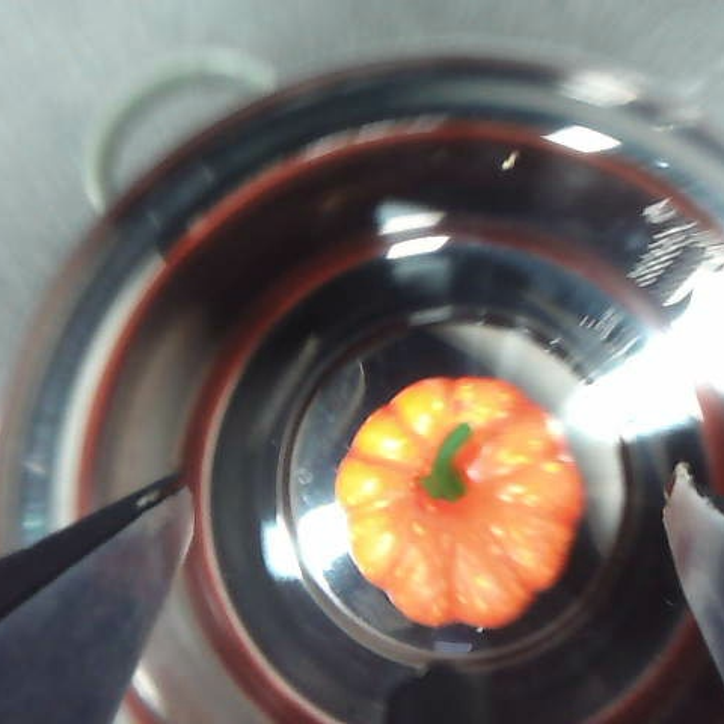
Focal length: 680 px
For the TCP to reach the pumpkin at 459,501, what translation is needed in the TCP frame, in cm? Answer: right: 0.8cm, down: 3.5cm and forward: 5.1cm
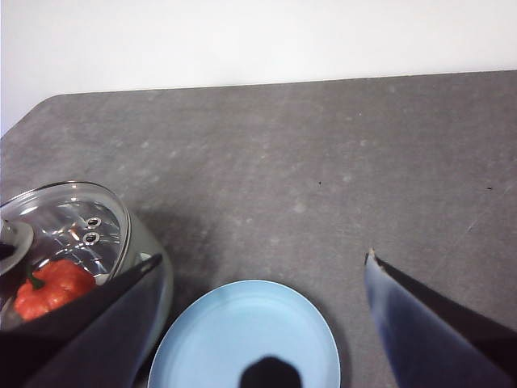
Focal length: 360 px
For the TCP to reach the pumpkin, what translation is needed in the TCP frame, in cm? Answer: left: 22.3cm, down: 16.2cm and forward: 20.8cm
